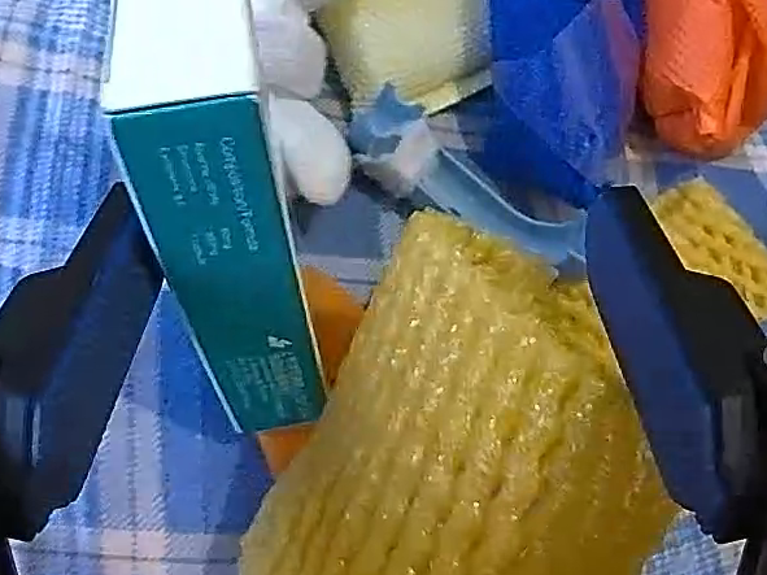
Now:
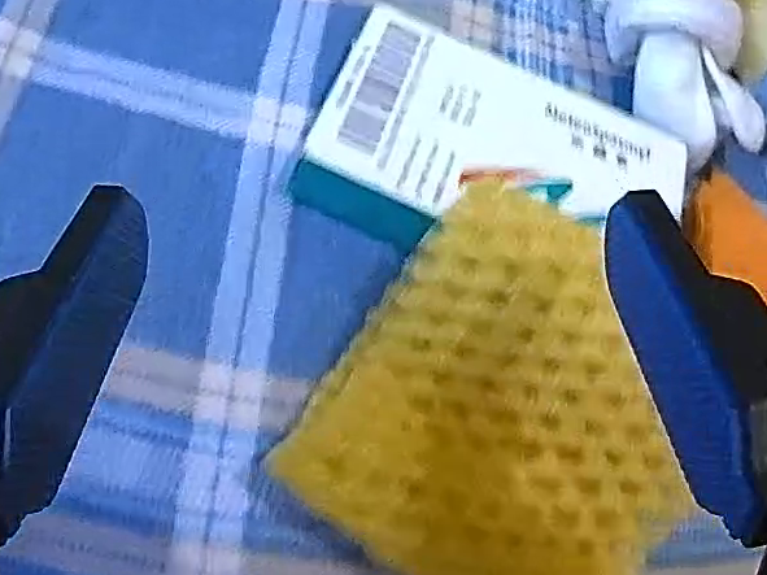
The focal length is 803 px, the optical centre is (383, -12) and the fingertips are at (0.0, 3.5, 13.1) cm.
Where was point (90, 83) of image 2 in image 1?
out of view
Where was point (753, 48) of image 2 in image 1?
[357, 67]
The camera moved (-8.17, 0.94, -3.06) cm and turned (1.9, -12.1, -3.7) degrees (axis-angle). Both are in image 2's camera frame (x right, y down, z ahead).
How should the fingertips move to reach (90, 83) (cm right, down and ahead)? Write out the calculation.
In image 1: out of view, so can't triangulate
Depth ≈ 17.9 cm
Right of the camera ≈ -6.9 cm
Down from the camera ≈ 2.2 cm
Offset = (right, down, depth) − fingertips = (-6.9, 2.2, 17.9) − (0.0, 3.5, 13.1) = (-6.9, -1.3, 4.8) cm
Between the fingers? no
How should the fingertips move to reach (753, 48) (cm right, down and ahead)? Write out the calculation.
In image 1: (357, 67)
Lens distortion: too large to triangulate
Depth ≈ 23.8 cm
Right of the camera ≈ 11.9 cm
Down from the camera ≈ 1.9 cm
Offset = (right, down, depth) − fingertips = (11.9, 1.9, 23.8) − (0.0, 3.5, 13.1) = (11.9, -1.6, 10.7) cm
Between the fingers? no
